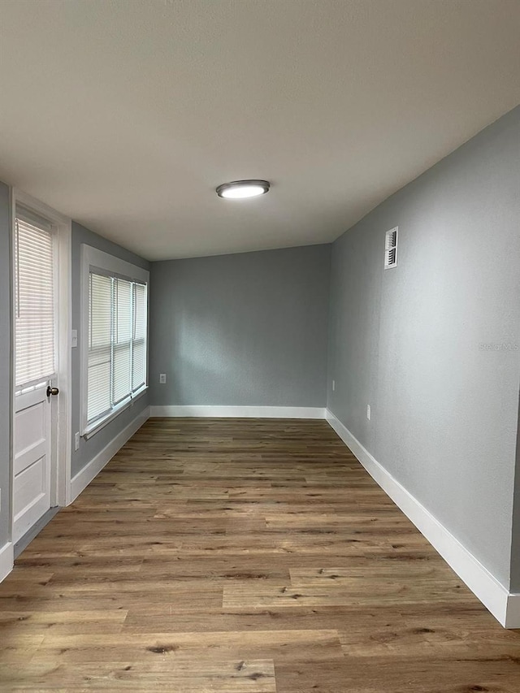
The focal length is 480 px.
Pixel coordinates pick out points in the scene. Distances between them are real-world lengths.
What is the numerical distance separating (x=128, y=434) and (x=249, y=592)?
3.05 m

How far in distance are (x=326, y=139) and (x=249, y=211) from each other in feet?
5.06

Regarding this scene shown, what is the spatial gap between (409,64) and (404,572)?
7.41ft

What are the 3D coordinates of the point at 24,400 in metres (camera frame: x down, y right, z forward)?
(0.31, -1.33, 2.70)

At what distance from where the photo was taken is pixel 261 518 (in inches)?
121

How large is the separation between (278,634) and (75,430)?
6.73ft

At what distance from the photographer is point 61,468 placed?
3201 millimetres

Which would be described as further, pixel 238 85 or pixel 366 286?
pixel 366 286

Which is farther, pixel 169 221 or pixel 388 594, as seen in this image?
pixel 169 221

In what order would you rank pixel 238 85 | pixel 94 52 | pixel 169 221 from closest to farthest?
pixel 94 52 → pixel 238 85 → pixel 169 221

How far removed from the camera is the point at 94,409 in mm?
3824

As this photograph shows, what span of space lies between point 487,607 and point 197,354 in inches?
175

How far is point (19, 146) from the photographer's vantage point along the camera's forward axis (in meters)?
1.89

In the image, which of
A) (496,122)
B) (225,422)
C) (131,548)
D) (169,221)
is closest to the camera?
(496,122)

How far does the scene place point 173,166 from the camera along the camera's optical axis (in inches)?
91.6

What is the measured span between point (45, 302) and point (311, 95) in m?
2.09

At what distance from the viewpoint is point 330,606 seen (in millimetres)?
2152

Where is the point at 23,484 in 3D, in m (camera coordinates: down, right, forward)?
(0.79, -1.35, 2.74)

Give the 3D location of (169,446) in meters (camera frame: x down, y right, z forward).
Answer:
(0.99, -0.90, 4.73)

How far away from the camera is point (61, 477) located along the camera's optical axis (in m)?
3.21

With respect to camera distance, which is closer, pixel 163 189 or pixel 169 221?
pixel 163 189

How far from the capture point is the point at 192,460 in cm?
430

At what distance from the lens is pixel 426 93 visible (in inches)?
67.3
